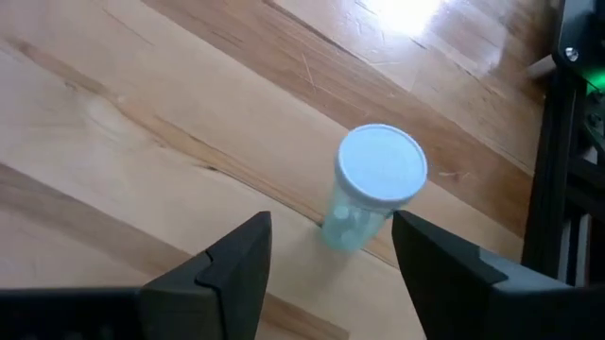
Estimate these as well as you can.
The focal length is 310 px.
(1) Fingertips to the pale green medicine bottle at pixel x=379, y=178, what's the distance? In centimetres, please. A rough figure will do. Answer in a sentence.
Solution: I'd put it at 3 centimeters.
